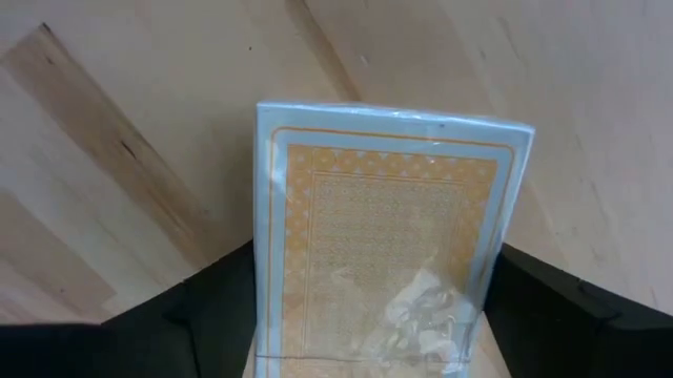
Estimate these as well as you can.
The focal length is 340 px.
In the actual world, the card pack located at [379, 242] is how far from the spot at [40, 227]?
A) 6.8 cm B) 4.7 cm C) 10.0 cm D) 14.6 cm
C
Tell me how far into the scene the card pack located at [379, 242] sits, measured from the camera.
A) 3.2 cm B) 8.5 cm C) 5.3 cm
B
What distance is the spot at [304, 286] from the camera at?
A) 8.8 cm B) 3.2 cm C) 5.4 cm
A
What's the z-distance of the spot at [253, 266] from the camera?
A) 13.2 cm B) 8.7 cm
B
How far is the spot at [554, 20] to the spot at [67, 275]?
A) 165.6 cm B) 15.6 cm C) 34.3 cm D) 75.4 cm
B
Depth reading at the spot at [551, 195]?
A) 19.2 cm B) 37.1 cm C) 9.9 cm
C
